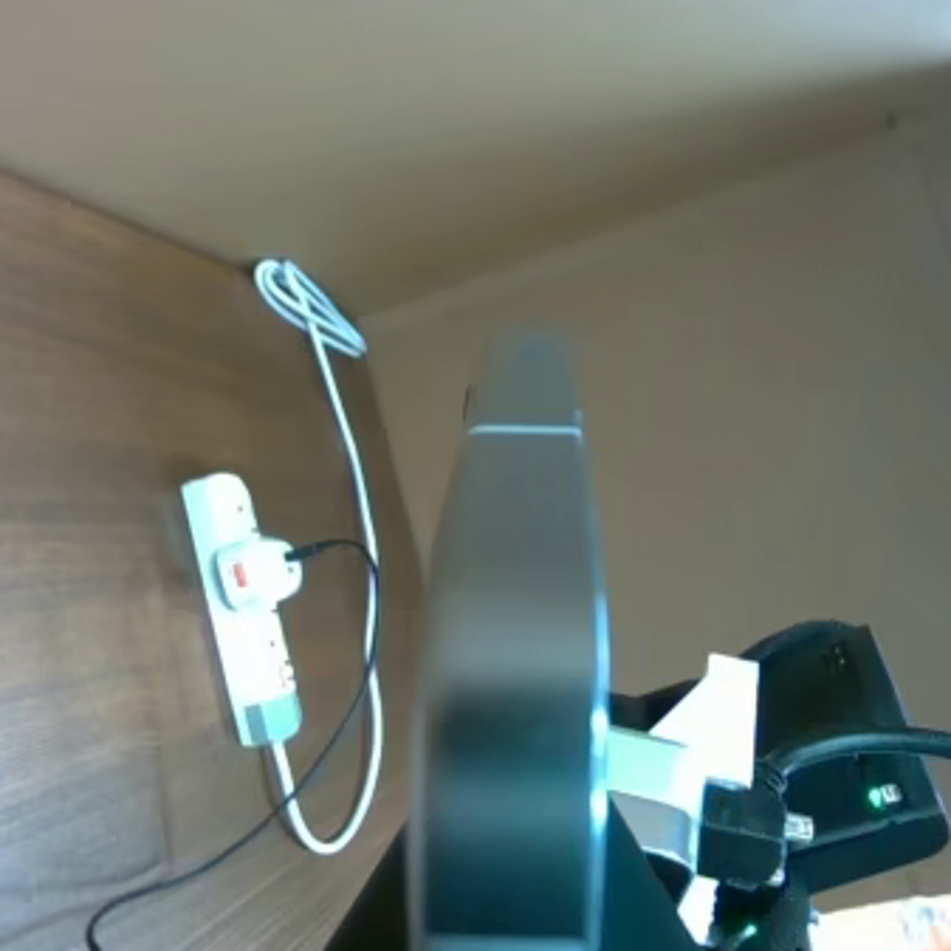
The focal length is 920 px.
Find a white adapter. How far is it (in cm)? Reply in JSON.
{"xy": [249, 577], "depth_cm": 64.8}
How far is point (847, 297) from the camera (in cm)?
94.4
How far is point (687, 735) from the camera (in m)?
0.176
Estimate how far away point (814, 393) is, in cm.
95.2
